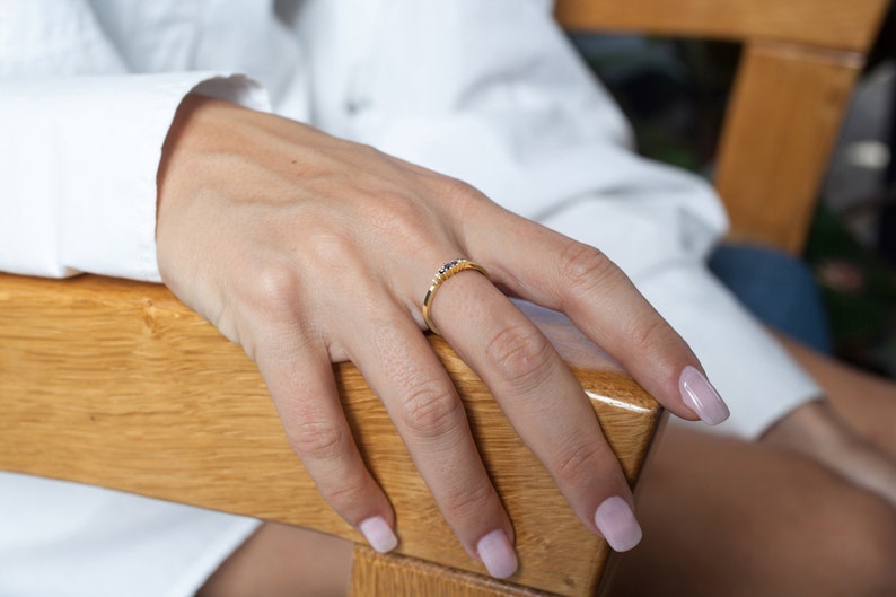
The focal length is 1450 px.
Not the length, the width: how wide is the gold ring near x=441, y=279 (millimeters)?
approximately 19 mm

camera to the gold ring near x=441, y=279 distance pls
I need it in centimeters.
approximately 36.5 cm

